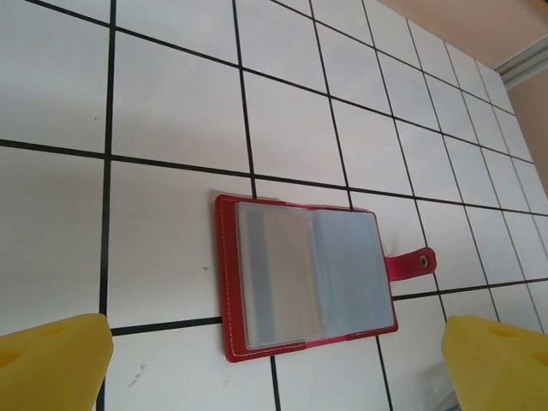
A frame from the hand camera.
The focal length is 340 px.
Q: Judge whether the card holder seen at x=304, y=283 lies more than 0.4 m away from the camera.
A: no
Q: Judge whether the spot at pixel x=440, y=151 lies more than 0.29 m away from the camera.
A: yes
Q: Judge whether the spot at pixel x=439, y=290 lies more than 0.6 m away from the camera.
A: no
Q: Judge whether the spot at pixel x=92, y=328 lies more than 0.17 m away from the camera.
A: no
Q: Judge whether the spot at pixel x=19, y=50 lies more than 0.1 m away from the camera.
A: yes
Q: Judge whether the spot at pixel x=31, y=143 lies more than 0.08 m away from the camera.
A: yes
